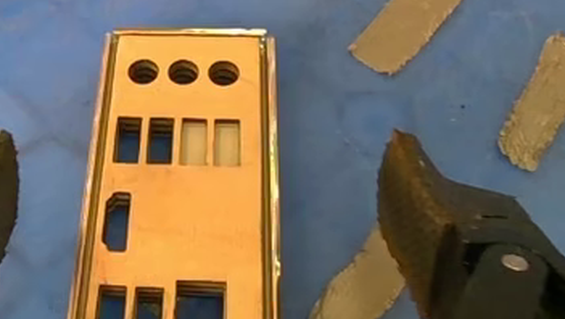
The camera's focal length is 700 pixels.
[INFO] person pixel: Person not visible
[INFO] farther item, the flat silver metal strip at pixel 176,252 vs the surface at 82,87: The surface at 82,87
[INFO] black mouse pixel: No black mouse visible
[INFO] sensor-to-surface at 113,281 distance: 17 centimeters
